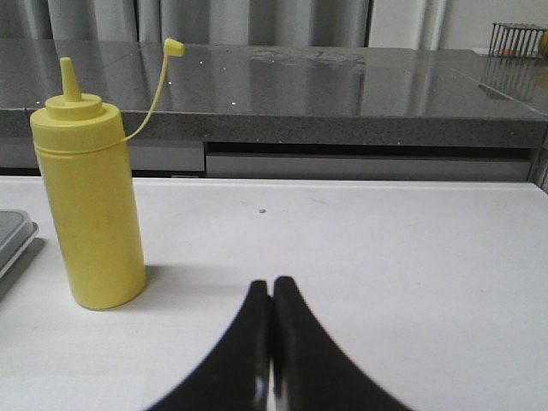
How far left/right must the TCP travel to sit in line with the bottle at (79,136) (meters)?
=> 0.136 m to the left.
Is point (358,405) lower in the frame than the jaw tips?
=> Yes.
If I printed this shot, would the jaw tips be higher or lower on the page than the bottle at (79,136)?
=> Lower.
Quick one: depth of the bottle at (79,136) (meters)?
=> 0.290 m.
